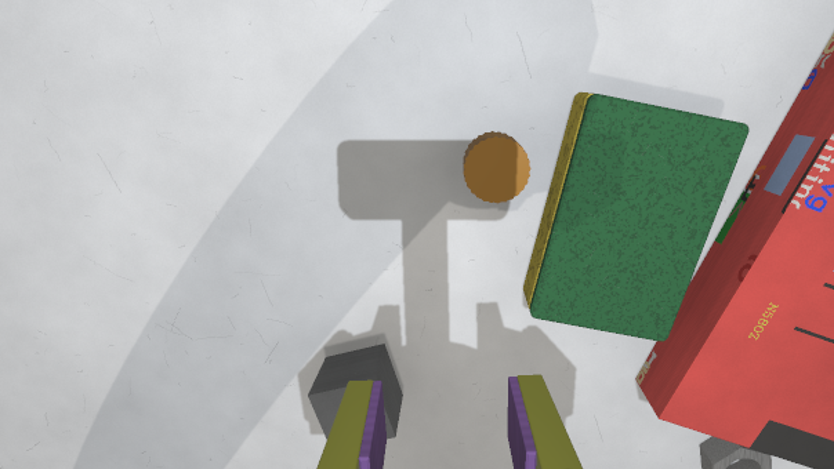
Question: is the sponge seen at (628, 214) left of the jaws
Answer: No

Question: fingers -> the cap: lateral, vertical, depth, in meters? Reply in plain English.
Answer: 0.025 m right, 0.046 m up and 0.108 m forward, gripper frame.

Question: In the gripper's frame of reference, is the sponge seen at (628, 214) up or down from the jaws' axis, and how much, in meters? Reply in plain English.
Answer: Move 0.027 m up.

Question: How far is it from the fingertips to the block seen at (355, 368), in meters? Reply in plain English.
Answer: About 0.135 m from the block seen at (355, 368).

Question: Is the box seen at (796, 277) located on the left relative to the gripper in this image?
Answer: No

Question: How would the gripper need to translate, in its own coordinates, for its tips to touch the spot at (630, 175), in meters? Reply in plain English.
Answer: The fingertips need to go 0.082 m right, 0.044 m up and 0.096 m forward.

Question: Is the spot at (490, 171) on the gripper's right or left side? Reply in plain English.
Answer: Right.

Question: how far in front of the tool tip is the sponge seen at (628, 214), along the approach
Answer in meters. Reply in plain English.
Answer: 0.096 m in the pointing direction.

